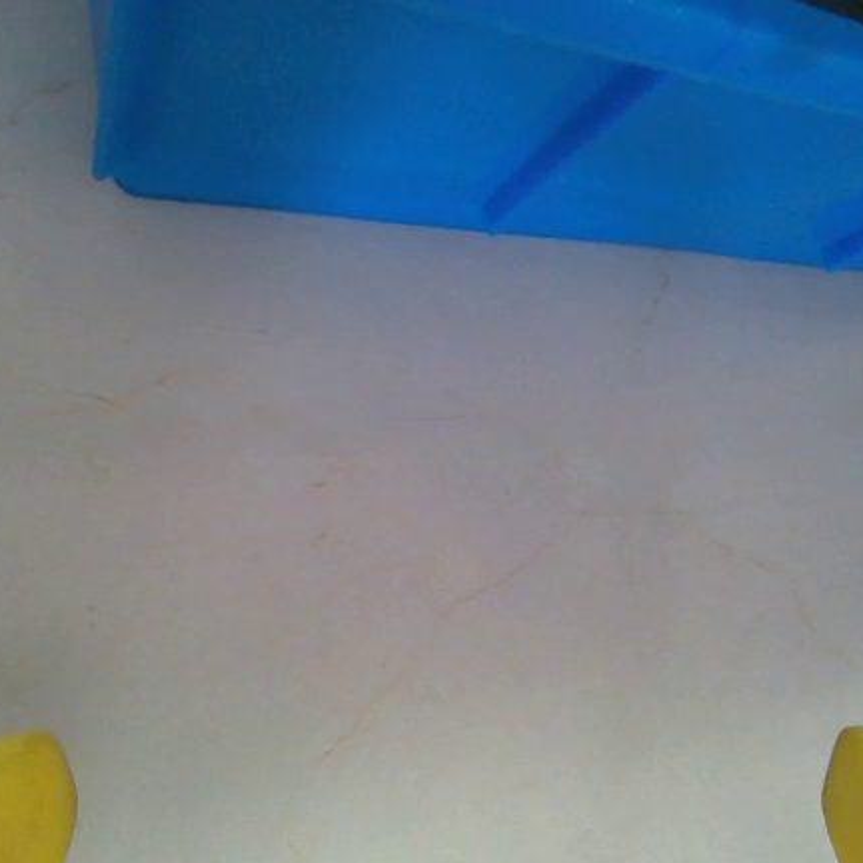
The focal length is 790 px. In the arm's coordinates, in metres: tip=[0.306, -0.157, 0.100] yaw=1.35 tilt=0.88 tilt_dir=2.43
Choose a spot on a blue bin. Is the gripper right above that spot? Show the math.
Blue bin: pixel (782, 130)
Going straight down, the gripper lands at: (248, 750)
Error right in the picture ≈ 0.098 m
Error up in the picture ≈ 0.140 m
Picture right, in the arm's axes = (cos(yaw), sin(yaw)) = (cos(1.35), sin(1.35)) = (0.219, 0.976)
Picture up, in the arm's axes = (-sin(yaw), cos(yaw)) = (-0.976, 0.219)
Move = error right * picture right + error up * picture up = 0.098 * (0.219, 0.976) + 0.140 * (-0.976, 0.219) = (-0.115, 0.126) m
New position = tip + move = (0.306, -0.157) + (-0.115, 0.126) = (0.191, -0.031) m
Length of the move = sqrt((-0.115)^2 + 0.126^2) = 0.171 m
Lined up (within 0.02 m)? 0.171 >= 0.02, so no
